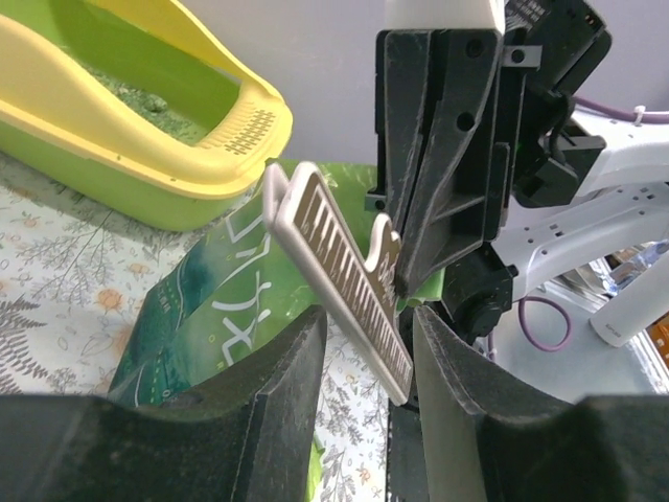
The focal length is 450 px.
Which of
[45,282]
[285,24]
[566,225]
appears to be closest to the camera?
[45,282]

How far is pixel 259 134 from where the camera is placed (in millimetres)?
529

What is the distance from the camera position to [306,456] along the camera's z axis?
0.114 metres

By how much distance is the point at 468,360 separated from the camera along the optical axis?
0.093 meters

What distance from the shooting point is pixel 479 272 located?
440 millimetres

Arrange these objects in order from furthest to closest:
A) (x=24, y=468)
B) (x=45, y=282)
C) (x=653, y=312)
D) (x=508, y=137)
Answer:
(x=653, y=312), (x=45, y=282), (x=508, y=137), (x=24, y=468)

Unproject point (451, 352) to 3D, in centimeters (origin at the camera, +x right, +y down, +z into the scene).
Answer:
(2.6, 2.3, 9.8)

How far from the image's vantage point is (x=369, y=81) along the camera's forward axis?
2.229 ft

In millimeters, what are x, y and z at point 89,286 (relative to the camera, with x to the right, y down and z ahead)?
(-213, 31, 412)

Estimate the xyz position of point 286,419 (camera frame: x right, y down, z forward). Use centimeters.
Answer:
(-0.9, 3.2, 8.5)

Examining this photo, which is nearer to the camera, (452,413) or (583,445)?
(583,445)

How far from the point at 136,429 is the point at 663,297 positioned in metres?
0.840

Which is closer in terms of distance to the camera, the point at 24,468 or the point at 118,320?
the point at 24,468

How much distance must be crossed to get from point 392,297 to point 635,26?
0.654 m

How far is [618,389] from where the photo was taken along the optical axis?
2.163 ft

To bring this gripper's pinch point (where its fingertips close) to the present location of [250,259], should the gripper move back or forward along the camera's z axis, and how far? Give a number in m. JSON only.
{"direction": "forward", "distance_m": 0.088}

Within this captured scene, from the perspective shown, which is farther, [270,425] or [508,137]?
[508,137]

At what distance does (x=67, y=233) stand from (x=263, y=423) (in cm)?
44.5

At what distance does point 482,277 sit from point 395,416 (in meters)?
0.165

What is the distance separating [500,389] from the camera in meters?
0.076

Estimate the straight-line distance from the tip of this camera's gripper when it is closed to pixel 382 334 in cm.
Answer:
1.8

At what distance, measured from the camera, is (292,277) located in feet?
0.717

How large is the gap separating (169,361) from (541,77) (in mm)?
269

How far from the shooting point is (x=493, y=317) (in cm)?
44.1

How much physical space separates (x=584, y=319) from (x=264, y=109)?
0.659m

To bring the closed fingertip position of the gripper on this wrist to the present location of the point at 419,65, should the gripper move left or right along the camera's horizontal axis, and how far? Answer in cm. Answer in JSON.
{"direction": "right", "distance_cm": 2.7}

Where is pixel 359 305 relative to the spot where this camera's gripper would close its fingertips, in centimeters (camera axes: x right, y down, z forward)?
(-0.4, -0.3, -1.1)
